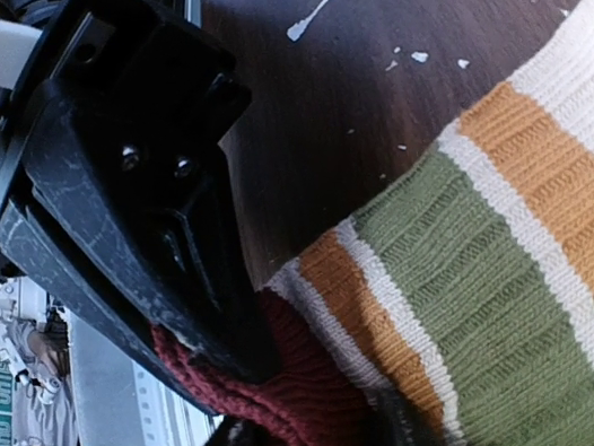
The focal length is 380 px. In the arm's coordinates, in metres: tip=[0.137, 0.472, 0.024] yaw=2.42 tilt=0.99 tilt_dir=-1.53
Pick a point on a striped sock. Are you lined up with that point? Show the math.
Striped sock: at (498, 287)
Where the gripper would land, going straight down: (320, 411)
Gap right in the picture ≈ 0.047 m
Gap up in the picture ≈ 0.032 m
Picture right, in the arm's axes = (cos(yaw), sin(yaw)) = (cos(2.42), sin(2.42)) = (-0.751, 0.661)
Picture up, in the arm's axes = (-sin(yaw), cos(yaw)) = (-0.661, -0.751)
Move = gap right × picture right + gap up × picture up = 0.047 × (-0.751, 0.661) + 0.032 × (-0.661, -0.751) = (-0.056, 0.007) m
Target = tip + move = (0.137, 0.472) + (-0.056, 0.007) = (0.081, 0.479) m
Length of the move = √((-0.056)² + 0.007²) = 0.056 m
Lined up (within 0.02 m)? 0.056 ≥ 0.02, so no
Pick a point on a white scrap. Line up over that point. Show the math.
White scrap: at (295, 32)
Where the gripper would land, going straight down: (320, 411)
Gap right in the picture ≈ -0.026 m
Gap up in the picture ≈ 0.141 m
Picture right, in the arm's axes = (cos(yaw), sin(yaw)) = (cos(2.42), sin(2.42)) = (-0.751, 0.661)
Picture up, in the arm's axes = (-sin(yaw), cos(yaw)) = (-0.661, -0.751)
Move = gap right × picture right + gap up × picture up = -0.026 × (-0.751, 0.661) + 0.141 × (-0.661, -0.751) = (-0.074, -0.123) m
Target = tip + move = (0.137, 0.472) + (-0.074, -0.123) = (0.063, 0.349) m
Length of the move = √((-0.074)² + (-0.123)²) = 0.144 m
Lined up to begin with (within 0.02 m)? 0.144 ≥ 0.02, so no
